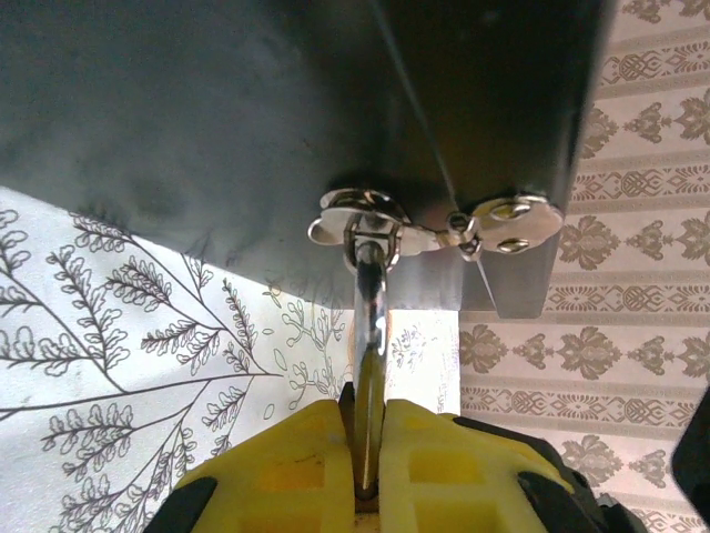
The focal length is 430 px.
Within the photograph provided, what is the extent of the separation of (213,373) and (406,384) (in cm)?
21.0

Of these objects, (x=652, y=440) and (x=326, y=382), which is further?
(x=652, y=440)

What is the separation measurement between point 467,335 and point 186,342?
537 mm

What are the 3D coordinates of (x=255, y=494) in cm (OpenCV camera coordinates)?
(-1.5, 3.2, 6.0)

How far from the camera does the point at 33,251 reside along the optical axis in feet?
0.24

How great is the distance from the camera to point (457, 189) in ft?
0.20

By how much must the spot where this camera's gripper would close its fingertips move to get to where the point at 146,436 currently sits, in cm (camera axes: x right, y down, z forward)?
(-4.9, 0.4, 0.2)

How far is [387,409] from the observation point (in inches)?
3.37

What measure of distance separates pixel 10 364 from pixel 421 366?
30.6 cm

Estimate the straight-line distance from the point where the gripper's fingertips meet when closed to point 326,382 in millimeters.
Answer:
94

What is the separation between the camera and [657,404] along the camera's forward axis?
527mm

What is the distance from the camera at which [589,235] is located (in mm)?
545

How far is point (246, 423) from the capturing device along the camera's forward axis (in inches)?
5.17

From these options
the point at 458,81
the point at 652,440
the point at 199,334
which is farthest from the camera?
the point at 652,440

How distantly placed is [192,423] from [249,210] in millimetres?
64

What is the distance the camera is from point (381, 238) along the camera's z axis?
2.70 inches

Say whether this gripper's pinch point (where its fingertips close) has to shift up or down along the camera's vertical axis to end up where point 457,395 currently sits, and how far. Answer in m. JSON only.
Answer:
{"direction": "down", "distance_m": 0.126}

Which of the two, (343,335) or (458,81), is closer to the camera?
(458,81)

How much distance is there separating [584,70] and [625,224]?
1.909ft

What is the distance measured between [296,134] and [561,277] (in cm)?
57.5

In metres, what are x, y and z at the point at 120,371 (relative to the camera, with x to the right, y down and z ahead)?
(-0.050, 0.022, 0.090)

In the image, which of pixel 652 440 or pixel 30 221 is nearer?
pixel 30 221

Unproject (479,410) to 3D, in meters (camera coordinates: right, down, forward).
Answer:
(0.169, 0.199, 0.601)

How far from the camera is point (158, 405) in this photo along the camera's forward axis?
99 millimetres

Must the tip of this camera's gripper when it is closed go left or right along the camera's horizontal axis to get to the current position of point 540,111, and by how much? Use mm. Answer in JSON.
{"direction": "right", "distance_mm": 17}

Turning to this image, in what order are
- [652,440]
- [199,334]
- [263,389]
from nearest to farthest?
[199,334] → [263,389] → [652,440]

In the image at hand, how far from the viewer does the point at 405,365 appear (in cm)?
30.5
